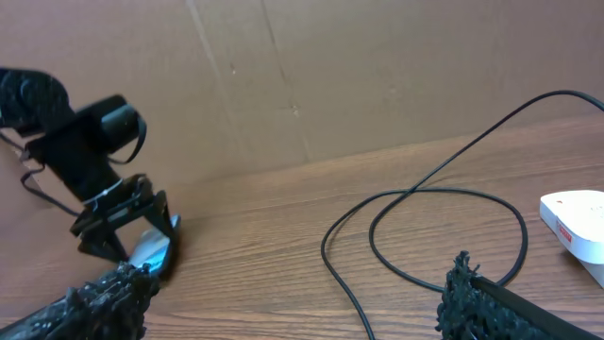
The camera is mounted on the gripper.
1. Distance the end effector must still advance to draw even with the white plug in millimetres? Format: JSON
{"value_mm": 182}
2. How far to the side of the end effector does the white plug lie in millimetres? Format: JSON Count left as positive.
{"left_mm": -263}
